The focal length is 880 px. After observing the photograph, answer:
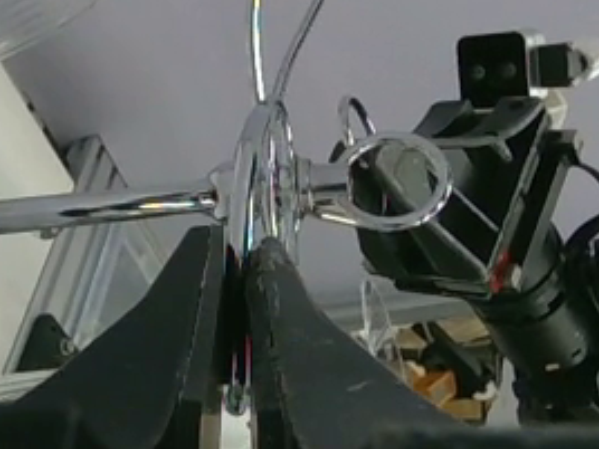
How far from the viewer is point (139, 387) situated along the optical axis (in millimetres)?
84

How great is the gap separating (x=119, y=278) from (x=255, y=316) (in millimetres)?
757

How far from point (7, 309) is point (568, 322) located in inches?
16.83

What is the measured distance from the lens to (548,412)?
50.1cm

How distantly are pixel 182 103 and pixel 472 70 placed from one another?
410 millimetres

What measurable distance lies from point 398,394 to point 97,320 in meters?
0.736

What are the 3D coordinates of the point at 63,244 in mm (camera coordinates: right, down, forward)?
(-212, 18, 776)

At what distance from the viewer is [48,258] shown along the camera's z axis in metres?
0.750

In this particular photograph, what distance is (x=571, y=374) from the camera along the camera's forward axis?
0.482 meters

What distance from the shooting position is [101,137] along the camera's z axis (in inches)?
34.09

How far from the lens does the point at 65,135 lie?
86.1cm

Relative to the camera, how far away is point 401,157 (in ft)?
1.179

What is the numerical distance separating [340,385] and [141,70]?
2.444 ft

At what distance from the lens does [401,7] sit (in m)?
0.723

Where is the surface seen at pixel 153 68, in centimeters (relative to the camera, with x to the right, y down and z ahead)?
(-13.6, -14.6, 79.5)

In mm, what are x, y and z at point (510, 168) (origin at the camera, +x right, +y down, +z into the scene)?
(96, -26, 408)

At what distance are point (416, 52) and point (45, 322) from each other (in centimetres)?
38.8

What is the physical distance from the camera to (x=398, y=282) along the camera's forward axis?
1.352ft
